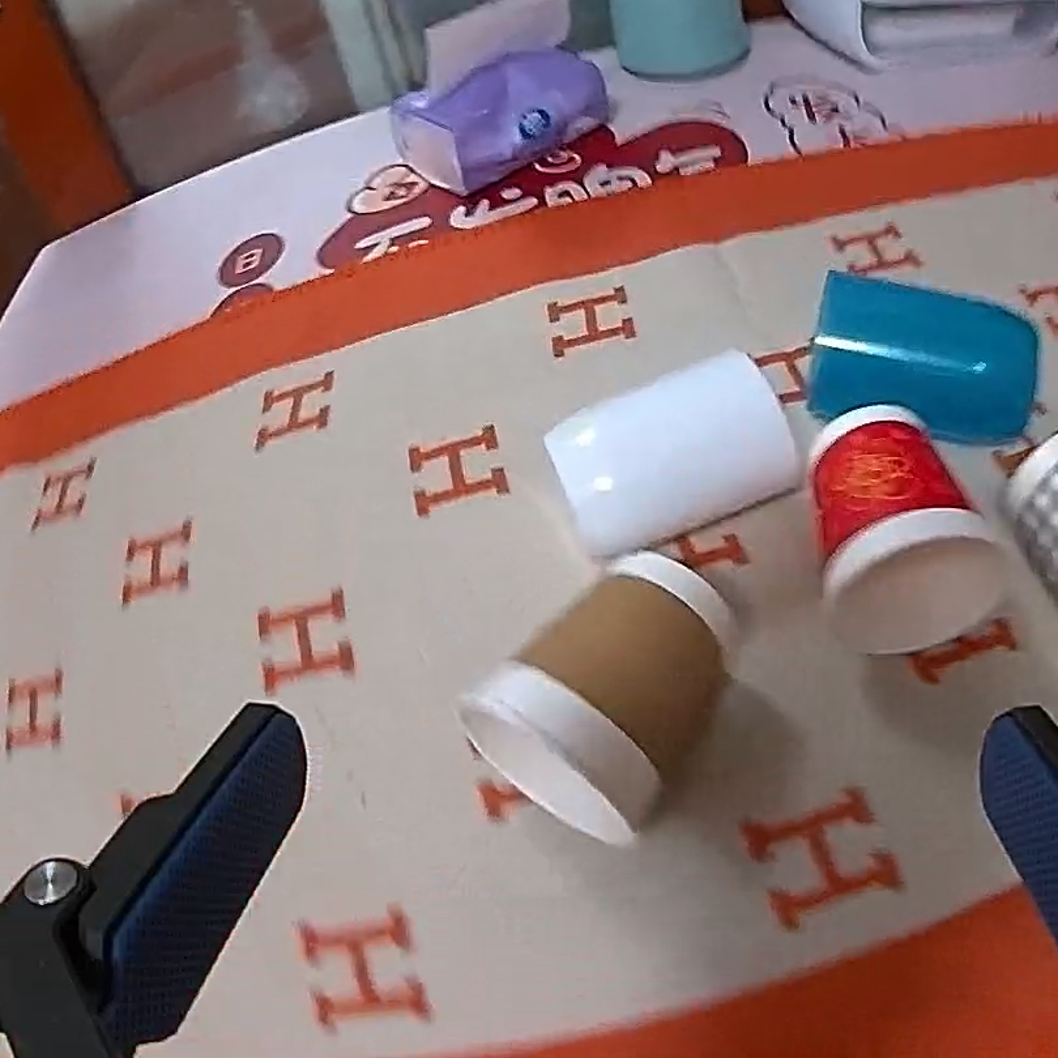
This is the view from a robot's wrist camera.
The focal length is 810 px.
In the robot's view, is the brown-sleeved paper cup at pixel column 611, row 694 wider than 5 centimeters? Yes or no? yes
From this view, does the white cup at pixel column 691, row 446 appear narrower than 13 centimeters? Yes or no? yes
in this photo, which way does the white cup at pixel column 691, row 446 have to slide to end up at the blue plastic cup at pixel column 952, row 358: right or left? right
